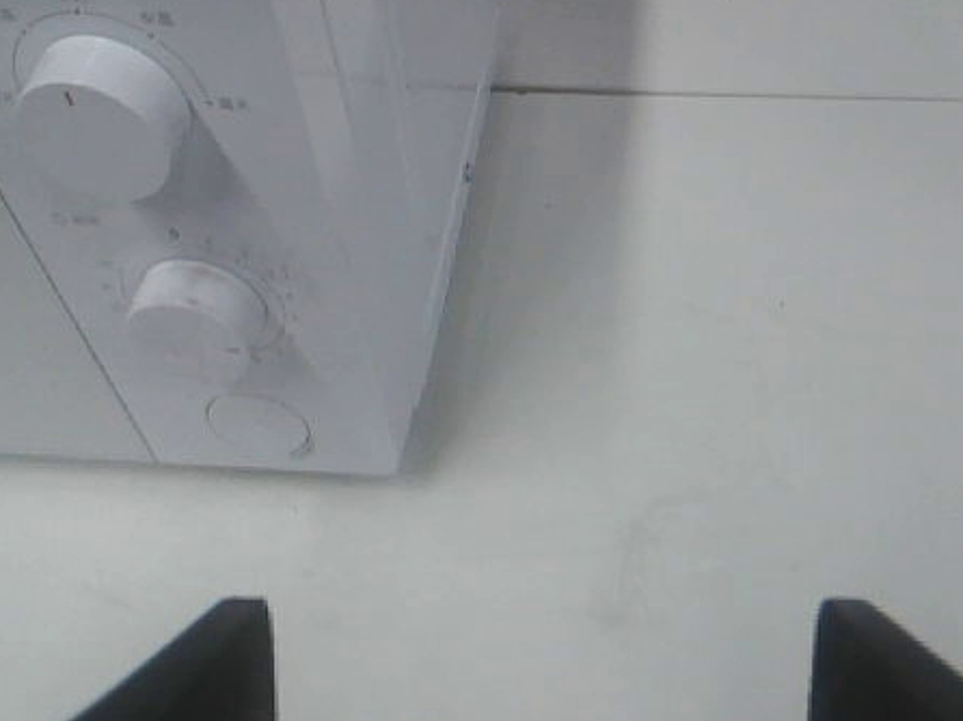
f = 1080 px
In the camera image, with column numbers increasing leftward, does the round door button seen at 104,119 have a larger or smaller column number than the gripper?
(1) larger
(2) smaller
1
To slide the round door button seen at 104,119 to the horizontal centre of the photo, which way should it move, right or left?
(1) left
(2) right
2
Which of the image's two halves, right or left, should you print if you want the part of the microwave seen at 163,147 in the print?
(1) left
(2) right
1
